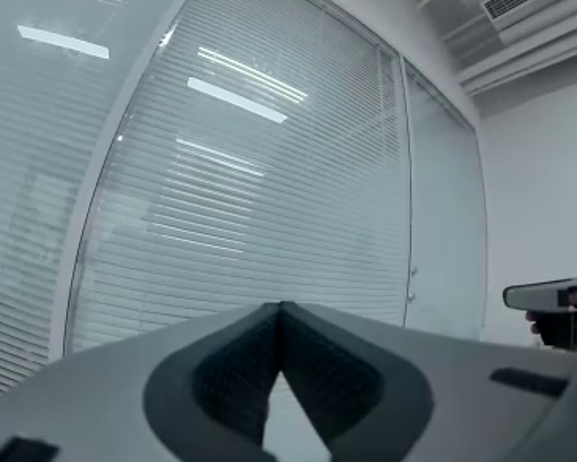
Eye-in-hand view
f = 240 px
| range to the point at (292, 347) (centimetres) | 10.4 |
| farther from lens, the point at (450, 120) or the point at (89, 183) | point at (450, 120) |
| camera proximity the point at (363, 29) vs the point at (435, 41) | point at (363, 29) |
